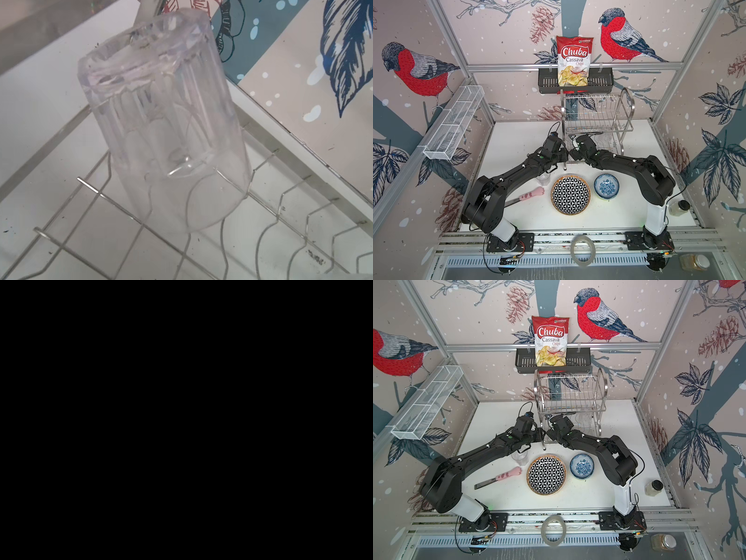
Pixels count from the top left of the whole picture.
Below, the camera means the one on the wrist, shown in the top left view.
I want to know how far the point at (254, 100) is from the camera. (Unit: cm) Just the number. 40.4
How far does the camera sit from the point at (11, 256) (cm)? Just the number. 14.6
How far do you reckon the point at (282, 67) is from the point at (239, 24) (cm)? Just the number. 8.4
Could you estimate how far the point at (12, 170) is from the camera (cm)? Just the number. 16.9
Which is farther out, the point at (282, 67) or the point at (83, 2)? point at (282, 67)
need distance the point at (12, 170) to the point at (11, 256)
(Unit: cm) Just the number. 5.9
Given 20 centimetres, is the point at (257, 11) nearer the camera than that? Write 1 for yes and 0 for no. 0
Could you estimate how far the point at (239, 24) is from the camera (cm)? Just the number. 35.6
